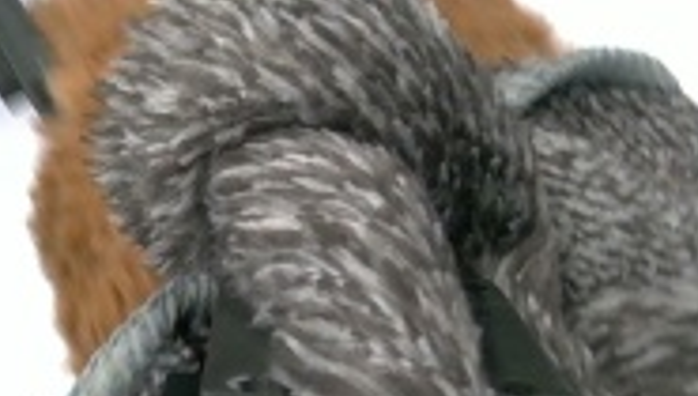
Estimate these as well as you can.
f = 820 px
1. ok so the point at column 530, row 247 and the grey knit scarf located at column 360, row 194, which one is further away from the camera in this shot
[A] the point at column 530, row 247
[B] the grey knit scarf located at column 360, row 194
A
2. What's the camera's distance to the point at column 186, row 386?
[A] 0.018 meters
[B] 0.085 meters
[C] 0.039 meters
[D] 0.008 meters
B
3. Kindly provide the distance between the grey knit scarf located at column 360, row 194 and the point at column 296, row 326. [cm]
1.6 centimeters.
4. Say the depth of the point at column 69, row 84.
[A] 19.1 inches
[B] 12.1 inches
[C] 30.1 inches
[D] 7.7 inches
D
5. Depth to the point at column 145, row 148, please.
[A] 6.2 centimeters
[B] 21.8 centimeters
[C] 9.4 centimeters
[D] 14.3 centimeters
C
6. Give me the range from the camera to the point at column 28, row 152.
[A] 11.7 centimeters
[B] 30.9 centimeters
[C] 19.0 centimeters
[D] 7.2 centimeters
B
